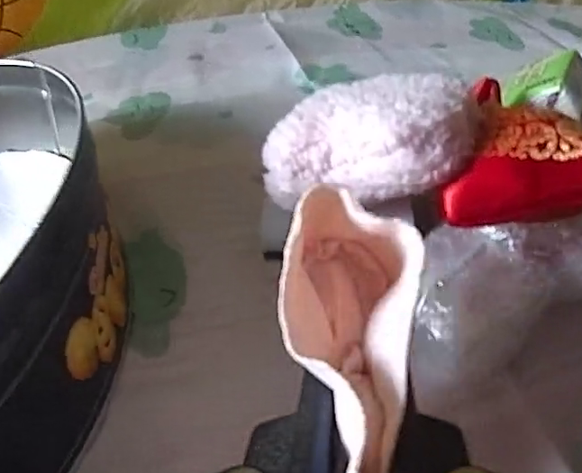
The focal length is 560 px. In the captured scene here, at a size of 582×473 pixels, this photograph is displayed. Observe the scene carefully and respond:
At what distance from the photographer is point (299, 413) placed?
0.093 m

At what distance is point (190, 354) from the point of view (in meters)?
0.188

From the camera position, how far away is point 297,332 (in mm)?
103

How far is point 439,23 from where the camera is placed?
17.61 inches

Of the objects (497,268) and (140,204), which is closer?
(497,268)

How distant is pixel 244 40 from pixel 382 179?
0.292m

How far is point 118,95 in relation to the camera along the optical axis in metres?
0.354

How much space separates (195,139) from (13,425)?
0.665 ft

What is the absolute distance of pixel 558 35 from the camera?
17.18 inches

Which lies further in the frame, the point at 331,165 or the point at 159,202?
the point at 159,202

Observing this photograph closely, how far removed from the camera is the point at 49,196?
0.252 metres

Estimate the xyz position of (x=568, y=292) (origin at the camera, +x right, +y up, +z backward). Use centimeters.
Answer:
(10.3, -2.1, -18.6)

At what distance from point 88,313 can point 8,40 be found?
362 mm

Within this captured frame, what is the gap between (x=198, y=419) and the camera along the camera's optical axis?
167 millimetres

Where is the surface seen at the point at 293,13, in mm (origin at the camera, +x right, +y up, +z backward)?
(-1, 194, -453)

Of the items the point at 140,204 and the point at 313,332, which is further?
the point at 140,204

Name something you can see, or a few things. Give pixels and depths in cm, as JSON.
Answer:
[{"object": "red embroidered pouch", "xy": [544, 171], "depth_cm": 15.7}, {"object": "pink cloth pouch", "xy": [350, 288], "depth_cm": 11.2}, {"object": "fluffy pink puff", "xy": [373, 149], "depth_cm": 16.3}]

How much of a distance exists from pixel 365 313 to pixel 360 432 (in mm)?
31
